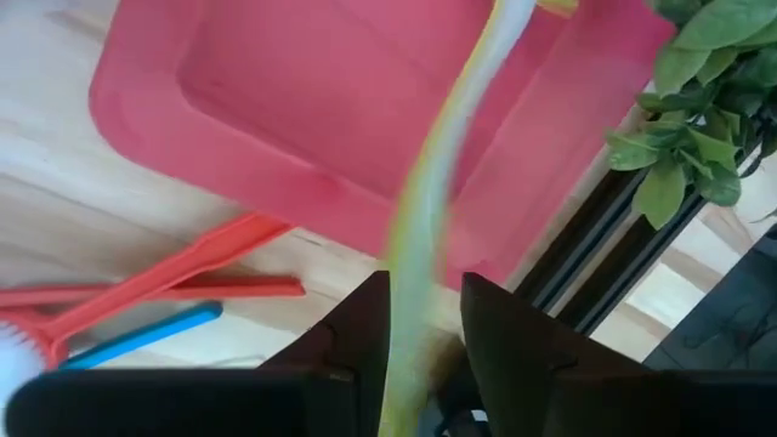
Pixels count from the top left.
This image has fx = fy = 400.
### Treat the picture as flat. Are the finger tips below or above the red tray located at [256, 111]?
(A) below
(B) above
(A) below

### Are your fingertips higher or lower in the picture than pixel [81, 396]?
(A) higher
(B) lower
(A) higher

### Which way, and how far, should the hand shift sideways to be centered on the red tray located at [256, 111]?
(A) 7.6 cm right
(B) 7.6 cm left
(B) 7.6 cm left

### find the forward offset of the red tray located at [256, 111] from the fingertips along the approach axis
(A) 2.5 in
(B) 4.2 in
(B) 4.2 in

